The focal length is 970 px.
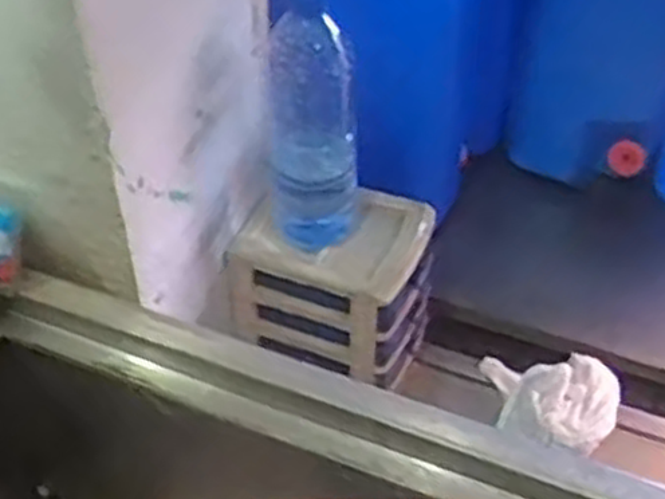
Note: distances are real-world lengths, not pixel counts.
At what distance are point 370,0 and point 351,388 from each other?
56.1 cm

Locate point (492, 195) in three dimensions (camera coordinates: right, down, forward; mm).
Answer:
(188, -63, 1158)

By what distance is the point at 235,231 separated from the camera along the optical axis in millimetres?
944

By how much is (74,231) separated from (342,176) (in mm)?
266

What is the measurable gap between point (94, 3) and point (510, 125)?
2.752 feet

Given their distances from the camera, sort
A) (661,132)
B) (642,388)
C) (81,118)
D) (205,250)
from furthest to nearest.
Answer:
(661,132), (642,388), (205,250), (81,118)

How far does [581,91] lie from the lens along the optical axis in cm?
132.9

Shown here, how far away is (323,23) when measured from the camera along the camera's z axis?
80.5 cm

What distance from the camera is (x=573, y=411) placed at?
3.115 ft

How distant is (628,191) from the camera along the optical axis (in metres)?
1.200

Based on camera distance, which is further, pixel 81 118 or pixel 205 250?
pixel 205 250

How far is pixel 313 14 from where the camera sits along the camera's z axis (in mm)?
799

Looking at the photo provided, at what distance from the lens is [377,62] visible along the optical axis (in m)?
1.170

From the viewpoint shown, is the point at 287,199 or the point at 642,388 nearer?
the point at 287,199

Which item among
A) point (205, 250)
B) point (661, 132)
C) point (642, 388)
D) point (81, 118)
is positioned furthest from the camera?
point (661, 132)

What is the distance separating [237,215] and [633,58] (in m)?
0.604

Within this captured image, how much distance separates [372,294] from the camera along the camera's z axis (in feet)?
2.967

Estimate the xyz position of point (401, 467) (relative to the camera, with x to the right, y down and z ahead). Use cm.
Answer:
(4.8, 15.2, 67.5)

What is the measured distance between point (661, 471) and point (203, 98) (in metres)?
0.574

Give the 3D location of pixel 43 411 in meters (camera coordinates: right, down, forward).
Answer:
(-0.245, 0.137, 0.812)

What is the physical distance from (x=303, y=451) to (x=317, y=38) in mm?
339

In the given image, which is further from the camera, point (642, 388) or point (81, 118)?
point (642, 388)

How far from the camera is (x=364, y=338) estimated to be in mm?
937
